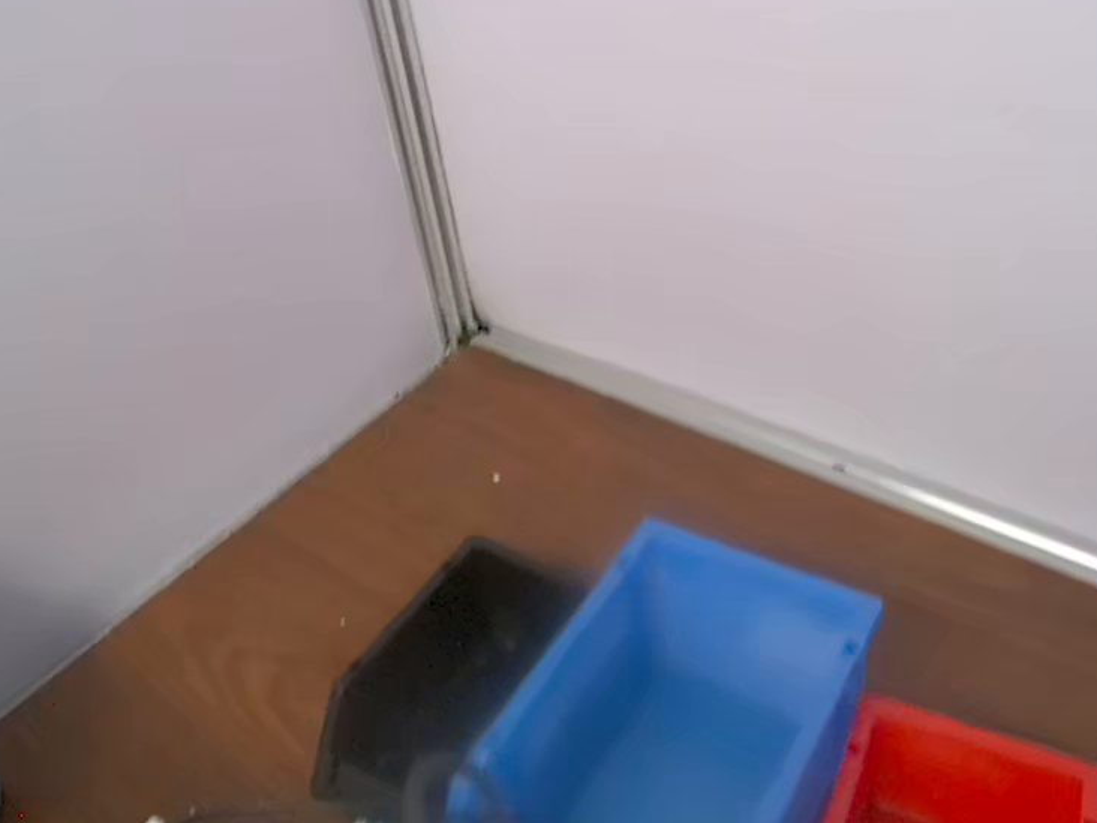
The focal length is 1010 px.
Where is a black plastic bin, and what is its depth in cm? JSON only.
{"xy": [417, 700], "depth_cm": 69.3}
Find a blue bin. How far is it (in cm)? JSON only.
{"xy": [657, 757], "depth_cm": 64.3}
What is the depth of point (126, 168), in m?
0.762
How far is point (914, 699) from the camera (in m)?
0.653
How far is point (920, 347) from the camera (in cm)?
70.2
